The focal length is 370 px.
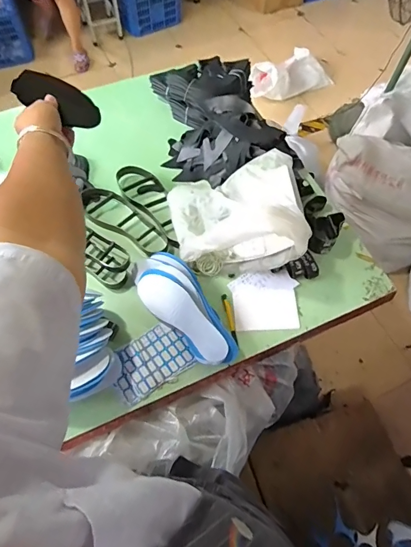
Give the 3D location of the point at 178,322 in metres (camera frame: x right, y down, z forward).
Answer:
(-0.063, 0.113, 0.857)

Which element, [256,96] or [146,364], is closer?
[146,364]

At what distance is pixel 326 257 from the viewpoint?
0.978 meters

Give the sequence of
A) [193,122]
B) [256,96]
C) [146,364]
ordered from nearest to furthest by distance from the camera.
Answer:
1. [146,364]
2. [193,122]
3. [256,96]

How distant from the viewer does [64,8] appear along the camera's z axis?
7.223ft

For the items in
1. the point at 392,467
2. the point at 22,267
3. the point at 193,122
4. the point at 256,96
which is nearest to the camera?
the point at 22,267

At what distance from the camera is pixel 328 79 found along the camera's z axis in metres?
2.377

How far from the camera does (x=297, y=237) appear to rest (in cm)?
83.1

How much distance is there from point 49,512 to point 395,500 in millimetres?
1454

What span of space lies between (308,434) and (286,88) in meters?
1.965

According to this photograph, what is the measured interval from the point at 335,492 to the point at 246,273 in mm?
878

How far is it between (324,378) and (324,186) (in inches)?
37.06

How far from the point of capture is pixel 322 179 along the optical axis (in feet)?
6.209

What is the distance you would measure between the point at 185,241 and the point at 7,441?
0.762m

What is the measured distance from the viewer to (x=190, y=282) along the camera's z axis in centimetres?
88.4

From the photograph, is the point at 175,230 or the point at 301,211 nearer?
the point at 301,211

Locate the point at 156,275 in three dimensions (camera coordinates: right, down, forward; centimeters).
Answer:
(-11.7, 0.4, 89.2)

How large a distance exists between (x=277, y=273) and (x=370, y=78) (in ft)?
7.017

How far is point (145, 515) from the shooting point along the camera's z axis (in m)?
0.223

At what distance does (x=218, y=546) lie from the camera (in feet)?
0.793

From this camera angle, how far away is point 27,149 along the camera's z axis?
0.446 meters

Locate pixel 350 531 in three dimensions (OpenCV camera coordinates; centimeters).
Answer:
(47.1, 84.2, 120.8)

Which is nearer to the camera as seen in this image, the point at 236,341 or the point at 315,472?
the point at 236,341
